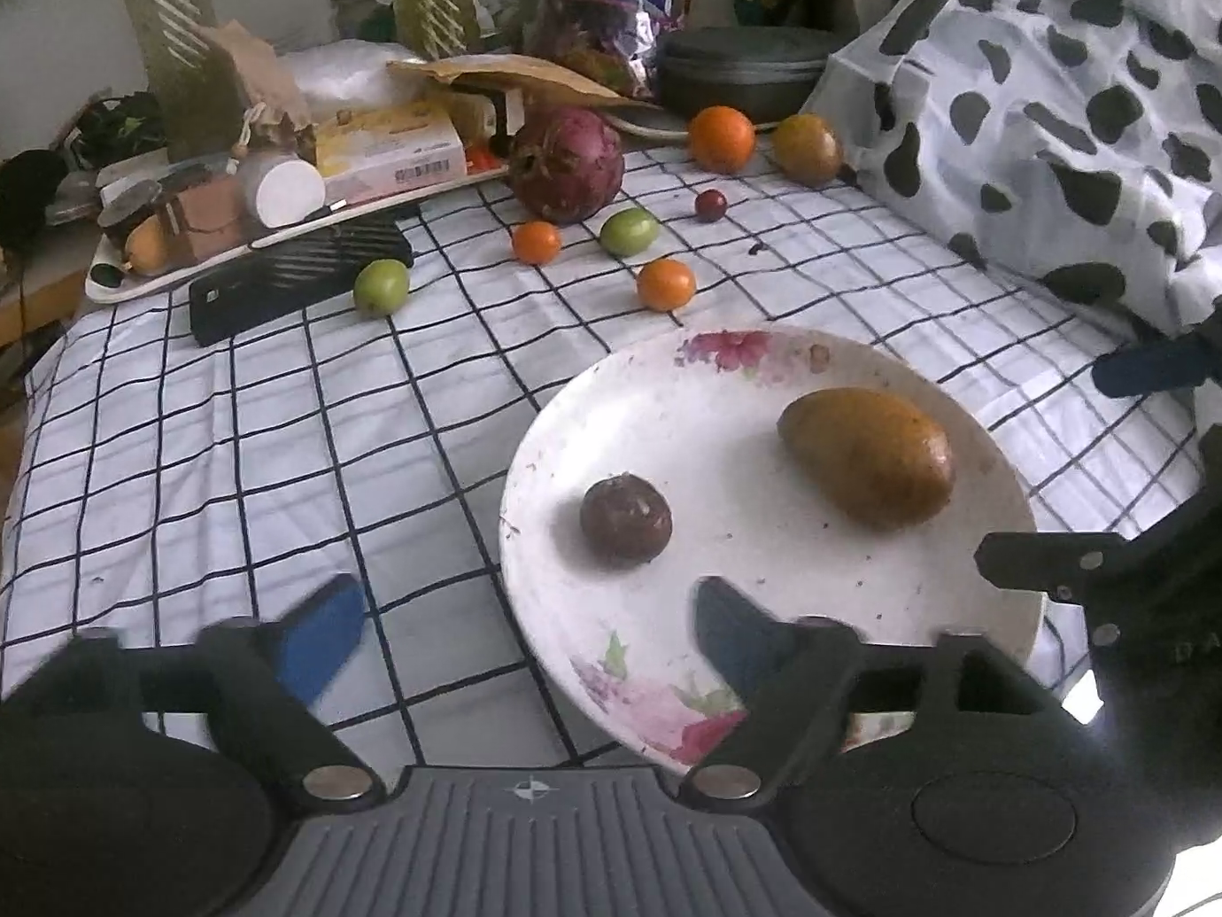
From the camera's view, is it untrue that the brown-yellow mango is not to the right of the dark purple round fruit seen at [626, 520]? Answer: yes
Which side of the image, right or left, is farther from the brown-yellow mango? Answer: left
Switching sharp focus from the red dragon fruit seen at [567, 166] to the dark purple round fruit seen at [626, 520], should the focus distance move farther or nearer? Answer: nearer
Hit the cluttered tray seen at [217, 237] sideways toward the farthest side edge of the frame. Which way is that, right or left? Answer: right
Would the cluttered tray seen at [217, 237] be cut away before the middle if you cropped the photo bit by bit from its left side? Answer: yes
Excluding the object nearer the right edge of the view, which one remains, the dark purple round fruit seen at [626, 520] or the black slotted block seen at [301, 276]? Answer: the black slotted block
